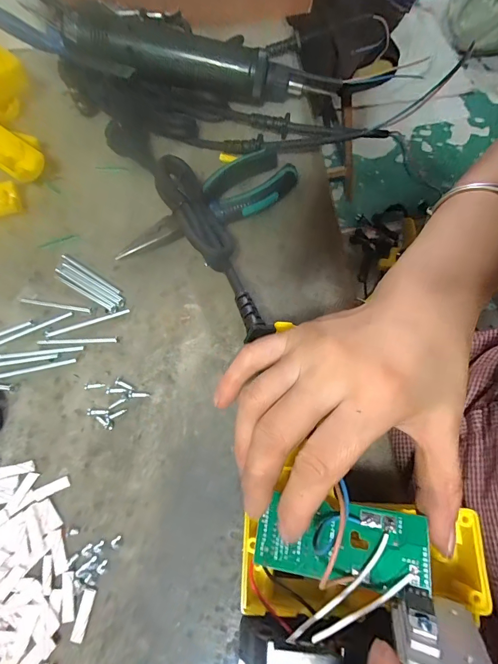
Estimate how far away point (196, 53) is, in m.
0.309
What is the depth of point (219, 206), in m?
0.281
